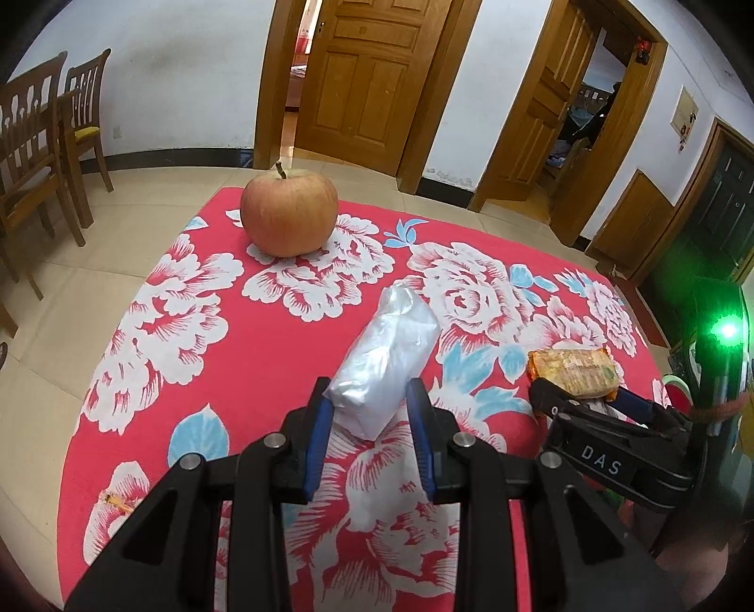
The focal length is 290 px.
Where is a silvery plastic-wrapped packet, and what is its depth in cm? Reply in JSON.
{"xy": [394, 347], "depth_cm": 12.1}
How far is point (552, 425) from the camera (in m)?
0.11
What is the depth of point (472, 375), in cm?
17.3
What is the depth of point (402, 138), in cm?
152.9
